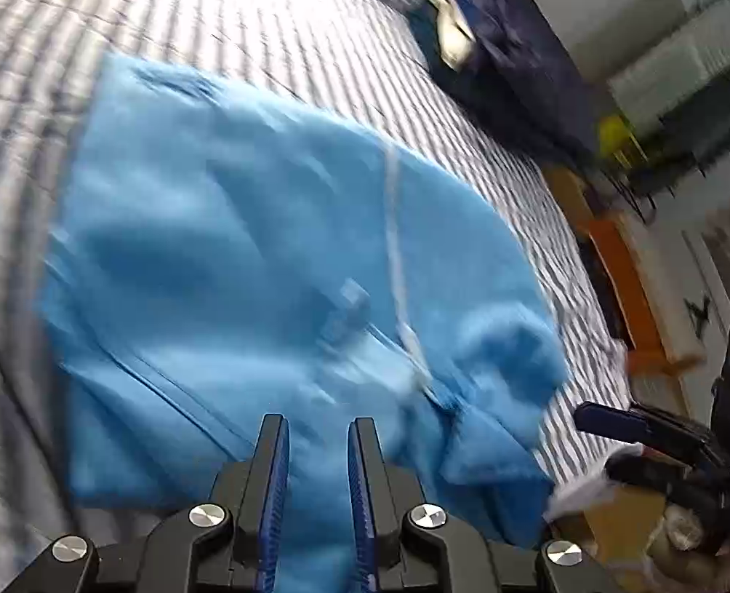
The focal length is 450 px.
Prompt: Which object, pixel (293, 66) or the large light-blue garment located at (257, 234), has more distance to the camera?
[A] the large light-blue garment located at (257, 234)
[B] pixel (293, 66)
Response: [B] pixel (293, 66)

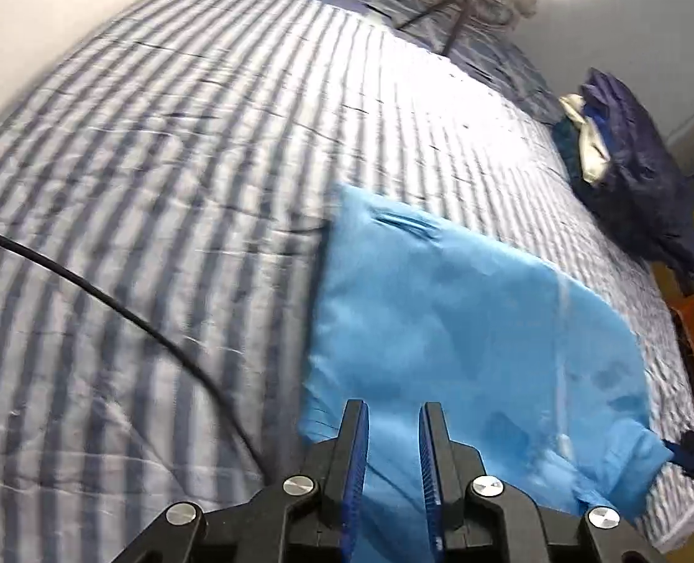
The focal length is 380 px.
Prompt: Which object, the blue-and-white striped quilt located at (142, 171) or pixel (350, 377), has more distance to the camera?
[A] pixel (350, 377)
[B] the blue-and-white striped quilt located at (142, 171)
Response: [B] the blue-and-white striped quilt located at (142, 171)

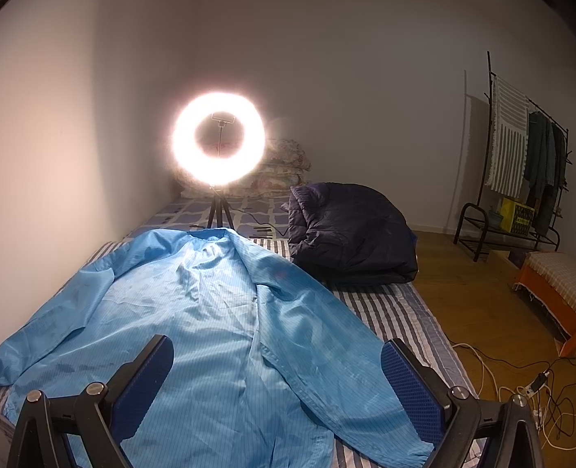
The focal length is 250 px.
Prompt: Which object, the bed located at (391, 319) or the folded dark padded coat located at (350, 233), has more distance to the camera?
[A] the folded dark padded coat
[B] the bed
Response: [A] the folded dark padded coat

